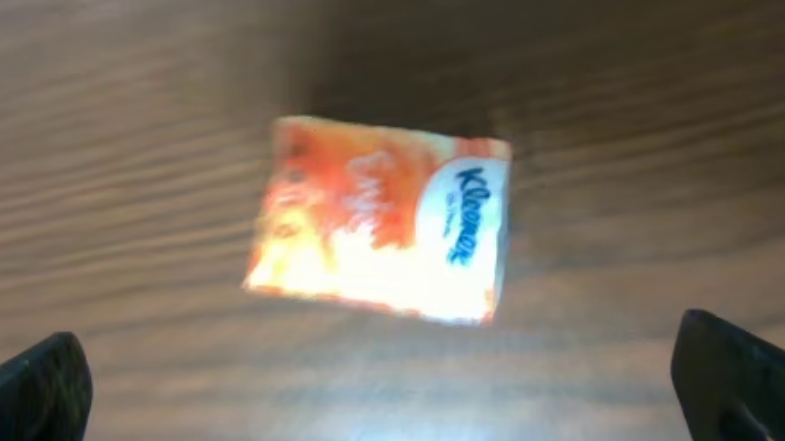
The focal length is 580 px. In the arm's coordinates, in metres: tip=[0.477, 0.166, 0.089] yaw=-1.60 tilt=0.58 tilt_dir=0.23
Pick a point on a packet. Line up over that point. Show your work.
Packet: at (382, 217)
Spot straight below the gripper: (417, 311)
Error right in the picture ~ -0.006 m
Error up in the picture ~ 0.029 m
Picture right, in the arm's axes = (cos(yaw), sin(yaw)) = (cos(-1.60), sin(-1.60)) = (-0.029, -1.000)
Picture up, in the arm's axes = (-sin(yaw), cos(yaw)) = (1.000, -0.029)
Move = error right * picture right + error up * picture up = -0.006 * (-0.029, -1.000) + 0.029 * (1.000, -0.029) = (0.029, 0.005) m
Goal = tip + move = (0.477, 0.166) + (0.029, 0.005) = (0.506, 0.171) m
Length of the move = sqrt(0.029**2 + 0.005**2) = 0.029 m
Lined up already (within 0.02 m)? 0.029 >= 0.02, so no
